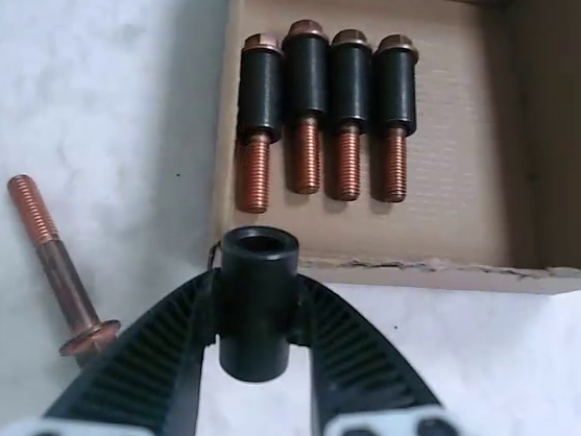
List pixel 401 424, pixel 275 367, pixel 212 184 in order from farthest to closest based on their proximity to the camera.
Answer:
1. pixel 212 184
2. pixel 275 367
3. pixel 401 424

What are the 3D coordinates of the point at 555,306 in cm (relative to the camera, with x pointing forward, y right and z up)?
(21.9, 12.2, -4.1)

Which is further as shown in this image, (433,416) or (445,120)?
(445,120)

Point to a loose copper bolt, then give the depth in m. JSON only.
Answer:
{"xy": [55, 280], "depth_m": 0.169}

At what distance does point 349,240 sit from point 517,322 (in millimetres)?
85

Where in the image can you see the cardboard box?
(408, 270)

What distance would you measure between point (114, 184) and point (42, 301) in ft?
0.170

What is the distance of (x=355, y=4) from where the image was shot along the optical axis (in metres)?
0.240

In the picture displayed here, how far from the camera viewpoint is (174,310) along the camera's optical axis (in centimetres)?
11.7

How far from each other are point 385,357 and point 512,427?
13.2cm

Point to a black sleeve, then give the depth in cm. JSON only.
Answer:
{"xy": [258, 301], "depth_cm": 12.0}

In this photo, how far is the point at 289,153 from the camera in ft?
0.698

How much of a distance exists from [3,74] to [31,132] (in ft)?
0.100

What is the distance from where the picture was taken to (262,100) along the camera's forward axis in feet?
0.660

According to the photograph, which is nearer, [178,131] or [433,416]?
[433,416]

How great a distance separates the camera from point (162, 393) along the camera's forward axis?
3.47 inches

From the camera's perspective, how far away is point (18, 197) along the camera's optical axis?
0.177 m

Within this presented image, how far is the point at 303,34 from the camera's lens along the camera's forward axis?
0.703ft

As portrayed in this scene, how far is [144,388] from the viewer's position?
8.9 centimetres

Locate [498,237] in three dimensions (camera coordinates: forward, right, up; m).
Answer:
(0.216, 0.094, -0.009)
